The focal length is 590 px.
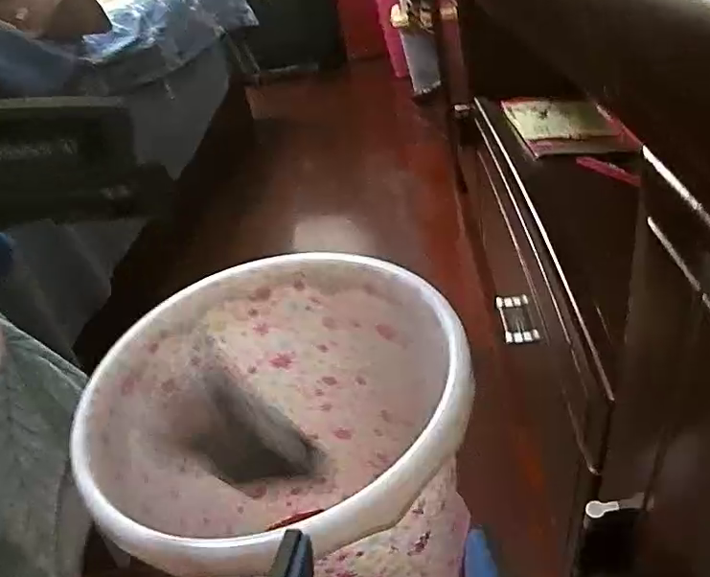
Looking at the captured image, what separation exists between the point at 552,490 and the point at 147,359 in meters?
0.414

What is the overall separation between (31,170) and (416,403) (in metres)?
0.320

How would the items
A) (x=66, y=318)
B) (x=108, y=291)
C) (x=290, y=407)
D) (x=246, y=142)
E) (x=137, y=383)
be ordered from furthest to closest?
(x=246, y=142)
(x=108, y=291)
(x=66, y=318)
(x=290, y=407)
(x=137, y=383)

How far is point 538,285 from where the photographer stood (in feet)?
1.634

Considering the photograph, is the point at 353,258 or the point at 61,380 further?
the point at 61,380

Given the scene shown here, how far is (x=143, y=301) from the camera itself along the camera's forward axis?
3.971 ft

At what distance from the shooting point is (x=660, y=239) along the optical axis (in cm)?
20.0

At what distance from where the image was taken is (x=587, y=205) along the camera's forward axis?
508 mm

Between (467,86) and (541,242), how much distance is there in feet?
1.392

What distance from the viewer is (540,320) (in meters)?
0.502

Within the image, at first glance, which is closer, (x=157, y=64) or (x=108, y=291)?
(x=108, y=291)

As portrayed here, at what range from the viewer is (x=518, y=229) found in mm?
577

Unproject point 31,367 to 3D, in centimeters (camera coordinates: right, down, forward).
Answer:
(-24.3, 4.9, 39.1)

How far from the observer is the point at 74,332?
878 millimetres

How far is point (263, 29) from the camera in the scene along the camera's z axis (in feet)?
7.932

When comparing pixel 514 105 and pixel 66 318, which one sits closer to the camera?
pixel 514 105

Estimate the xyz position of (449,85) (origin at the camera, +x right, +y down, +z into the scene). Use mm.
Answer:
(181, -411, 1125)

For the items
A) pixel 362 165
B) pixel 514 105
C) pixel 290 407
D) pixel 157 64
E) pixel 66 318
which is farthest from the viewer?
pixel 362 165

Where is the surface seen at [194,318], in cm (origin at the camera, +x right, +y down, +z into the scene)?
(-10.6, 1.8, 38.0)

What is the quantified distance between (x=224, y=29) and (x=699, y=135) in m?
1.853

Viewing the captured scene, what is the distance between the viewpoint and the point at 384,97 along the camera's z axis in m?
2.134

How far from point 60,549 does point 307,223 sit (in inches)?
44.05

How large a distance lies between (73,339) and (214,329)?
0.598 meters
